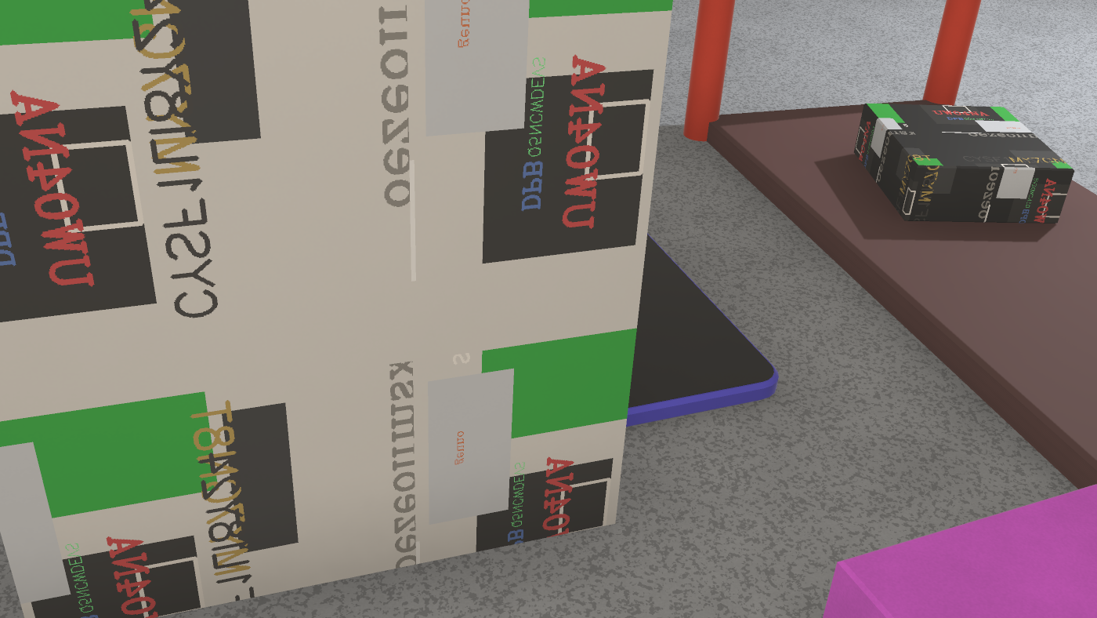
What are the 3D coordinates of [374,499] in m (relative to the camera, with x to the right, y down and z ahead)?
(-0.048, 0.053, 0.305)

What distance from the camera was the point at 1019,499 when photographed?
36.3 centimetres

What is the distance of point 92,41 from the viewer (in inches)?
8.64

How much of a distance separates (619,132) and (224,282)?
0.101m

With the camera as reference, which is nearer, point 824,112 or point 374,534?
point 374,534

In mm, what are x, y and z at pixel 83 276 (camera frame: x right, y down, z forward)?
(-104, -7, 244)

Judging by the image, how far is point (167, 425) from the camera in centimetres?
27.1

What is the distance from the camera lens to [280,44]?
23.2 centimetres

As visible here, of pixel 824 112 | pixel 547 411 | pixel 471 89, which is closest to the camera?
pixel 471 89

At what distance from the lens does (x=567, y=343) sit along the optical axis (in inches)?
11.76

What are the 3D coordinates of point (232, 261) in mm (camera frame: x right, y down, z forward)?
(-73, -11, 254)

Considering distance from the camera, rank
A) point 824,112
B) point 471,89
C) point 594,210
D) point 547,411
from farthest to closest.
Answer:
1. point 824,112
2. point 547,411
3. point 594,210
4. point 471,89

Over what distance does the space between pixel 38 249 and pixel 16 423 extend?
1.82 inches

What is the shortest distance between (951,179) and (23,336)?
0.401 metres

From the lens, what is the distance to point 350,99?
24.3 cm

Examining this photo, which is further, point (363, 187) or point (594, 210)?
point (594, 210)

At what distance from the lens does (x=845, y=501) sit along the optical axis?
358 mm

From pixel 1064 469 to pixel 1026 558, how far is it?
103 mm

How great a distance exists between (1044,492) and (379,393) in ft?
0.749

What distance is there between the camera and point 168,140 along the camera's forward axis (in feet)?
0.769

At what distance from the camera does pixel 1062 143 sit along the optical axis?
25.02 inches

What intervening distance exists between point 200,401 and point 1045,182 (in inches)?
15.80
